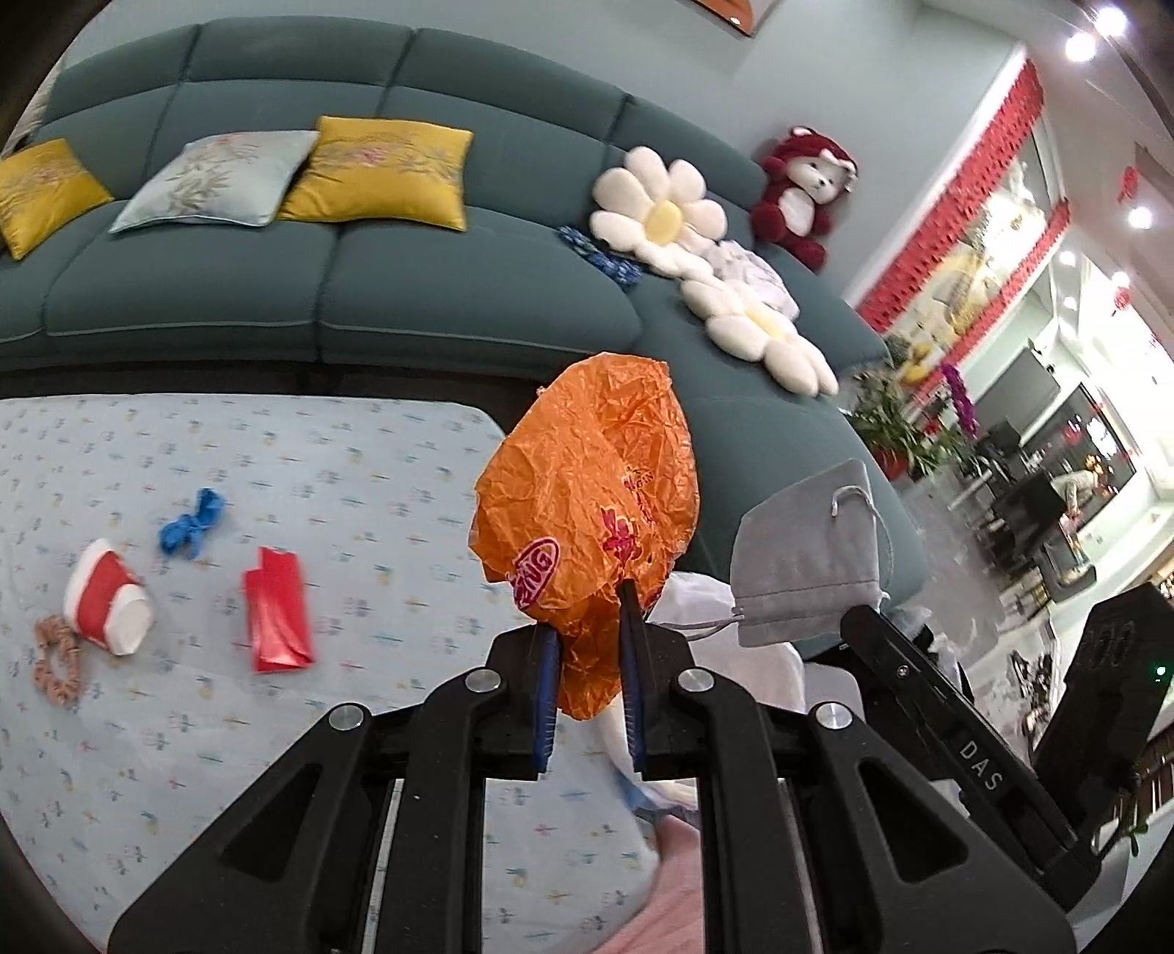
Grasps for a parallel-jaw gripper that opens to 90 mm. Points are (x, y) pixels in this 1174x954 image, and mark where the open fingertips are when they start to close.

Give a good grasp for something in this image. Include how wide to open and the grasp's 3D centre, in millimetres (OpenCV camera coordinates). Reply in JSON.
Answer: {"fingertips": [[238, 613], [318, 609]], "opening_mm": 71, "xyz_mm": [-247, 107, 286]}

